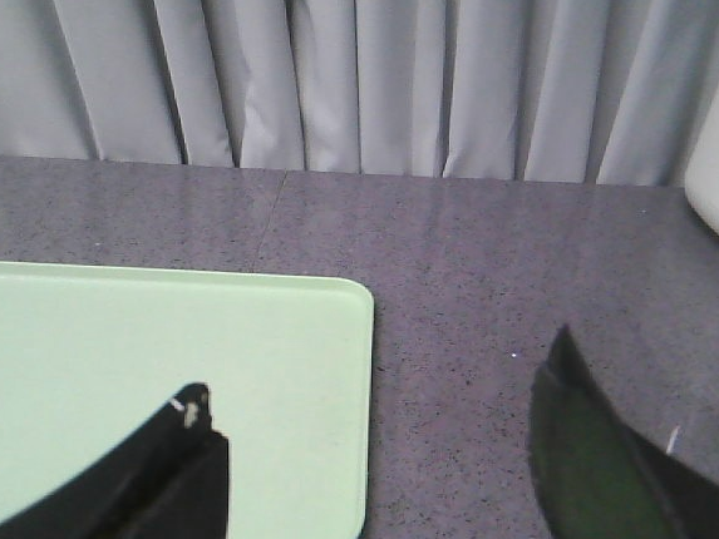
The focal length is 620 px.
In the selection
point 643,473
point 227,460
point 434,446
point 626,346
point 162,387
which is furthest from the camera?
point 626,346

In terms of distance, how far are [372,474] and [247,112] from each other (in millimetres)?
494

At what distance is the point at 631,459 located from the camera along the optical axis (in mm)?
82

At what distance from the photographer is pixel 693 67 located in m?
0.669

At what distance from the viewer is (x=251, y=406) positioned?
1.395 ft

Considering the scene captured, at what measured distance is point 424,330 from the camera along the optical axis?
50.4 centimetres

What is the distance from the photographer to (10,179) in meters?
0.716

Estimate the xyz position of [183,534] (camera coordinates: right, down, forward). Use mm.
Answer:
(-27, 40, 95)

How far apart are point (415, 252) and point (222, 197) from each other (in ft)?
0.780

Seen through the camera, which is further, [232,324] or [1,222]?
[1,222]

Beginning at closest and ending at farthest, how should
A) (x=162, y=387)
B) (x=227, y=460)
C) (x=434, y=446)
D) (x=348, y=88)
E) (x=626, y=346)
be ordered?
(x=227, y=460)
(x=434, y=446)
(x=162, y=387)
(x=626, y=346)
(x=348, y=88)

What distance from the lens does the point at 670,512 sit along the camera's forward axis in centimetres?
7.1

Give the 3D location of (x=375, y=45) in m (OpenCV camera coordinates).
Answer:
(0.018, -0.246, 0.674)

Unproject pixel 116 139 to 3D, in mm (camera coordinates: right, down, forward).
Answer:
(-297, -159, 755)

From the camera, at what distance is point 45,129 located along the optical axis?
2.487 ft

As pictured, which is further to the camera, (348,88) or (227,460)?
(348,88)

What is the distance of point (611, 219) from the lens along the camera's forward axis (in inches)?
26.51

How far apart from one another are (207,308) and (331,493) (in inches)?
8.14

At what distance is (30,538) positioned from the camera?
6.9 centimetres

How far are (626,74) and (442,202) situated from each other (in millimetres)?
242

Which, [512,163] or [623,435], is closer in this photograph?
[623,435]

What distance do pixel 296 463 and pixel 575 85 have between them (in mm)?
512

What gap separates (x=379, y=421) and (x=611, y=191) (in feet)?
1.536
